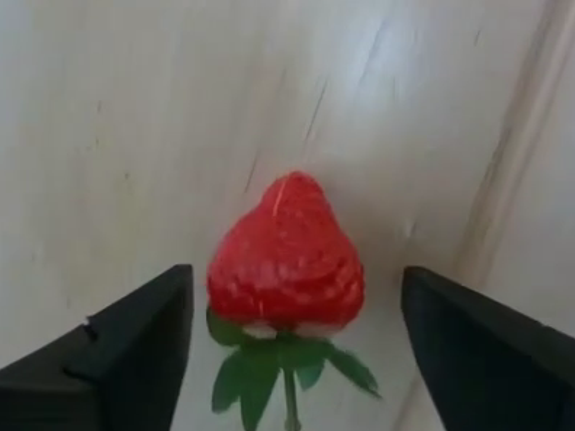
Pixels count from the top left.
the strawberry @ (285, 260) depth estimate ... 9 centimeters
the point at (132, 340)-to-point at (552, 164) depth gap ... 4 centimeters
the point at (188, 372) distance from lens ... 12 centimeters
farther from viewpoint the point at (561, 183) vs the point at (276, 277) ... the point at (561, 183)
shallower of the point at (343, 409) and the point at (172, 113) ... the point at (172, 113)
